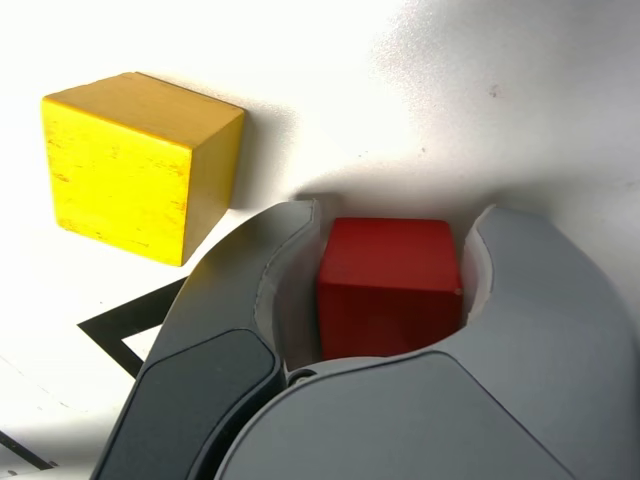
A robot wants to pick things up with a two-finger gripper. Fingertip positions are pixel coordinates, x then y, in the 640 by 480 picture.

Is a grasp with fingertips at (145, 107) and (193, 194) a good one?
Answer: No

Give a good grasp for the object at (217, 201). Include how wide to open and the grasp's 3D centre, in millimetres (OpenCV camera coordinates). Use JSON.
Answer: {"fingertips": [[107, 43], [219, 240]], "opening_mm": 71, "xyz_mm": [-49, -29, 131]}

